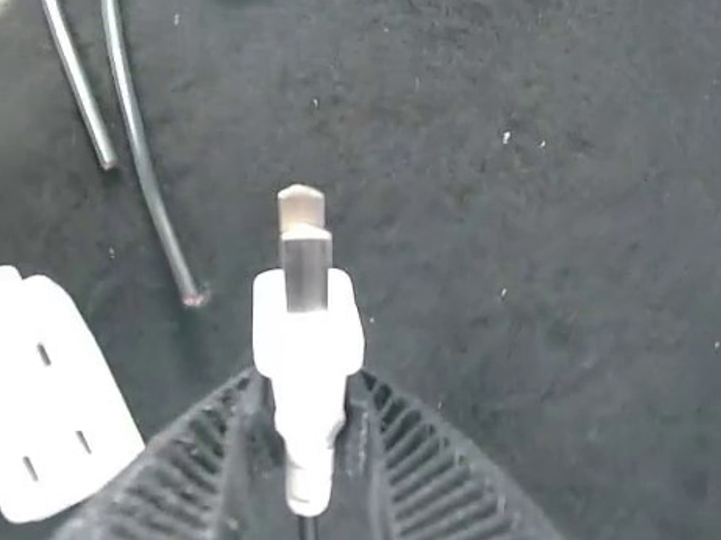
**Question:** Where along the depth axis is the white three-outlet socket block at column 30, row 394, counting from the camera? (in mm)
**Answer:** 155

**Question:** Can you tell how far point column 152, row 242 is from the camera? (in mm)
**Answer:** 184

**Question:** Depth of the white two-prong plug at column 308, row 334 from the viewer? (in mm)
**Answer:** 113

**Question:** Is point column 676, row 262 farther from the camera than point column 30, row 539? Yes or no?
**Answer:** yes

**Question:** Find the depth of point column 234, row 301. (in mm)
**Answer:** 184

